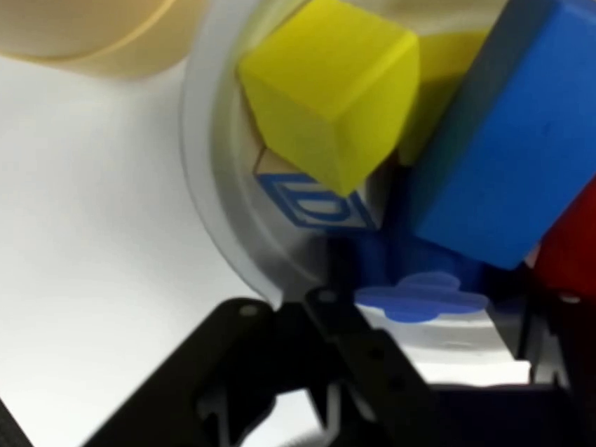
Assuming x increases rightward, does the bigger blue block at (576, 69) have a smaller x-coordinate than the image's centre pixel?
no
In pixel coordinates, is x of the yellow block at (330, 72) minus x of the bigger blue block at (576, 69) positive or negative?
negative
